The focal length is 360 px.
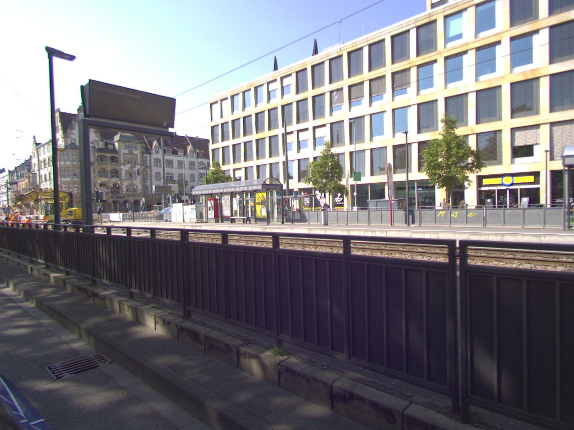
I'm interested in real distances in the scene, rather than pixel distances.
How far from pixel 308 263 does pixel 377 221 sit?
12.8m

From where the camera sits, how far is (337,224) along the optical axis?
2076 centimetres

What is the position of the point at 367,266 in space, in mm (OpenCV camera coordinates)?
(1414, 870, 6237)

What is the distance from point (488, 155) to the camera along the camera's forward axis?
3132cm

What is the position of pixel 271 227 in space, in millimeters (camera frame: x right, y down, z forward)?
(-854, 710, 20543)

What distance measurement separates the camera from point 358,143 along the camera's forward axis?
40.5 meters

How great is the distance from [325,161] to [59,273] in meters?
29.8

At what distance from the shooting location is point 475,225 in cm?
1566

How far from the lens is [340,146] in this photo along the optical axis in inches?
1661

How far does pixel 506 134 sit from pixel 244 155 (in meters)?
35.0

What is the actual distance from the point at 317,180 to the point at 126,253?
32312 millimetres

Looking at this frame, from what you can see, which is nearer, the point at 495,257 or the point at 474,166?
the point at 495,257

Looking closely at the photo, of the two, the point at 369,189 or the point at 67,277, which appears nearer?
the point at 67,277

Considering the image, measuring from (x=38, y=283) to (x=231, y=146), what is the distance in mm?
50323

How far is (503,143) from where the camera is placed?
30375mm

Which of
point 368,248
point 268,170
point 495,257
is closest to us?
point 495,257

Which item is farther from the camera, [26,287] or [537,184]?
[537,184]

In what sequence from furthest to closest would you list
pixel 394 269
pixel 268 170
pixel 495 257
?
1. pixel 268 170
2. pixel 495 257
3. pixel 394 269

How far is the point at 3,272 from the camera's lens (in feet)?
29.2

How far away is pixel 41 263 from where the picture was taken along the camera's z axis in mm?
7827

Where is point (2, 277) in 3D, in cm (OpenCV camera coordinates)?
(-644, 137, 821)

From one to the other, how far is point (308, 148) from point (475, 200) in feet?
68.4

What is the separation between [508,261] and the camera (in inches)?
355
